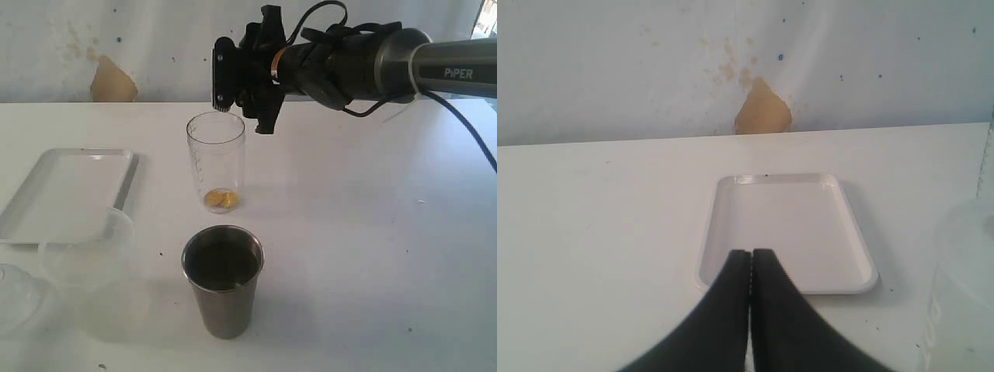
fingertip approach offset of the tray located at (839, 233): 28.6 centimeters
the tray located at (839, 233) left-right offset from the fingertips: Right by 10.8 centimeters
